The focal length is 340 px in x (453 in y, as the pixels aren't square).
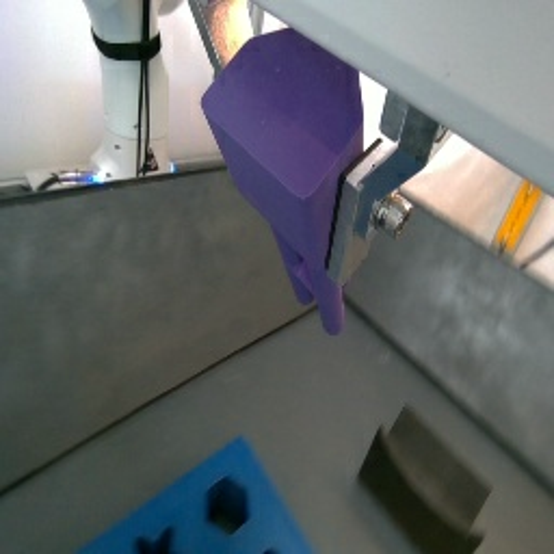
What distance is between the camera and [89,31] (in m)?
0.752

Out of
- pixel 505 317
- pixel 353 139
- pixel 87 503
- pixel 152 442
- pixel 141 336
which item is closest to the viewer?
pixel 353 139

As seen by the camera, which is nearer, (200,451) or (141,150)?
(200,451)

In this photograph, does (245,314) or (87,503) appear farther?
(245,314)

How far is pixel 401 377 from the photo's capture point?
22.11 inches

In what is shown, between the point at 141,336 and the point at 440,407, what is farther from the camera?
the point at 440,407

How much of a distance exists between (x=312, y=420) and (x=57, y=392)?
31.1cm

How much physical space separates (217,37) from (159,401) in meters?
0.384

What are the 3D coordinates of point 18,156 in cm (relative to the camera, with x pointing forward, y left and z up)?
(75.8, 57.0, 20.8)

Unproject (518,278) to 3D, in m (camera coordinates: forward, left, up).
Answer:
(0.560, -0.414, 0.001)

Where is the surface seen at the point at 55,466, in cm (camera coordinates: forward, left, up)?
(35.6, 22.8, -14.9)

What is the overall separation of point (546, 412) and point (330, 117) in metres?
0.575

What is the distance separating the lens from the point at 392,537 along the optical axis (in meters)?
0.382

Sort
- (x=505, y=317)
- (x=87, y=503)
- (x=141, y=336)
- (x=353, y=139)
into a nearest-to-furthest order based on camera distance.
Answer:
1. (x=353, y=139)
2. (x=87, y=503)
3. (x=141, y=336)
4. (x=505, y=317)

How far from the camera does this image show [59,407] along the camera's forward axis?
1.186ft

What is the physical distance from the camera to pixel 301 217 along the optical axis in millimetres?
111

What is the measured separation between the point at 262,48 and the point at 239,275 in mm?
412

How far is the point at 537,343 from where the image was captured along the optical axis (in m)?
0.522

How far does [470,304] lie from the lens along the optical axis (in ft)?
1.885

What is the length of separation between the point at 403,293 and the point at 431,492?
27.3cm

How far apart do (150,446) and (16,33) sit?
0.693 m

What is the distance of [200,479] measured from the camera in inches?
12.87

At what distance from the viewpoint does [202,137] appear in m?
1.016
